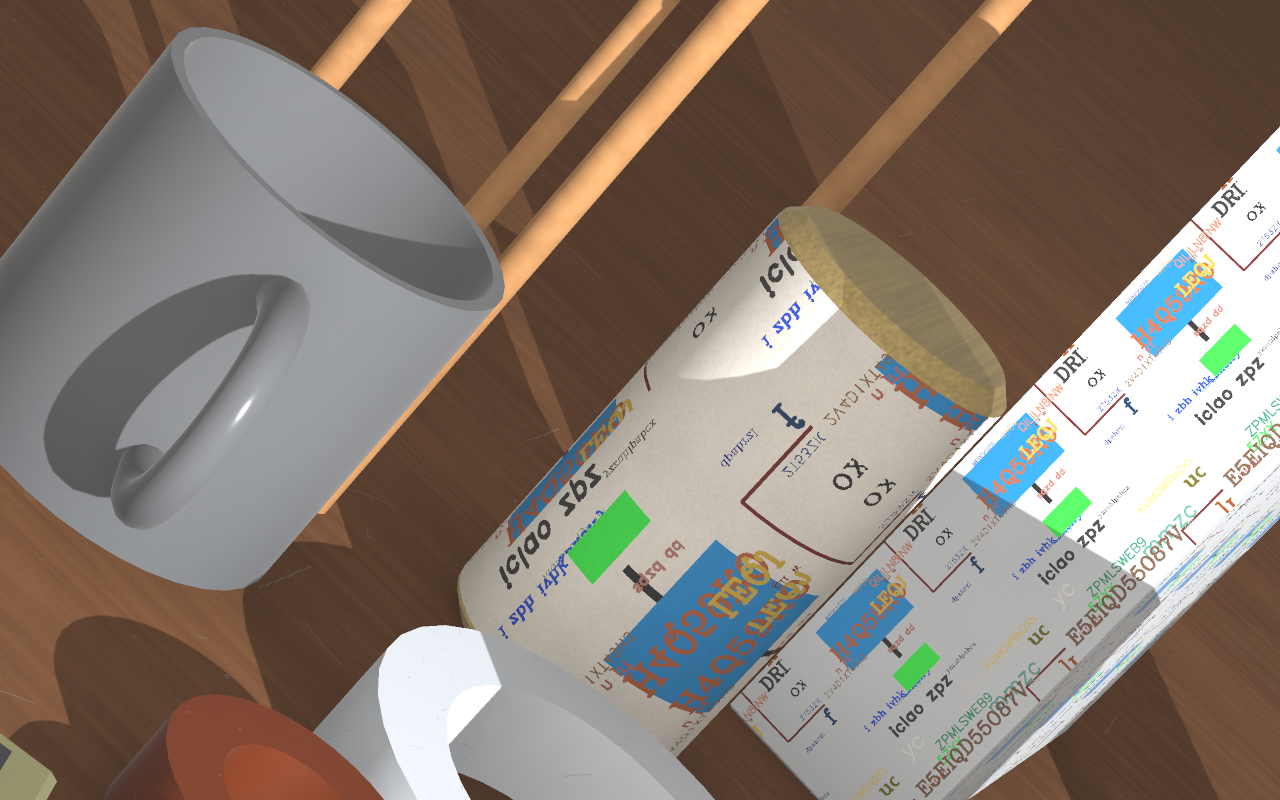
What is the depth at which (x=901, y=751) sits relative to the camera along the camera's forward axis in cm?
71.1

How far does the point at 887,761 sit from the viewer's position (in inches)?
28.06

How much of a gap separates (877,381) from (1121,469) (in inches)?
4.15

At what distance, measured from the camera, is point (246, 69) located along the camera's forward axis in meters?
0.603

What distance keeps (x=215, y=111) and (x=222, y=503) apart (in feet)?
0.296

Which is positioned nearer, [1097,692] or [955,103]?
[1097,692]

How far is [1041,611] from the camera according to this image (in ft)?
2.284

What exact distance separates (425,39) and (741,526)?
428 millimetres

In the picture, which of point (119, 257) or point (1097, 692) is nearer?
point (119, 257)

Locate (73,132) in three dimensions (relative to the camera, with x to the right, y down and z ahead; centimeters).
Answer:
(-14.2, -6.7, 72.1)

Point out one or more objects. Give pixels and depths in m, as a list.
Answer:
- mug (217, 280): 0.546 m

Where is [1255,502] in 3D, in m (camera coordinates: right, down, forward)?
(0.155, 0.026, 0.725)

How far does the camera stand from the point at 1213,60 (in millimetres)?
3020

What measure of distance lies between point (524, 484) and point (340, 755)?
22.7 centimetres

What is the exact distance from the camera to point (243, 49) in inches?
23.55

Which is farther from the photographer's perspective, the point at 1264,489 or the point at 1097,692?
the point at 1097,692

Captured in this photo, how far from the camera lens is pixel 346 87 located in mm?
903

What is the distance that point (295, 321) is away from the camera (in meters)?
0.528
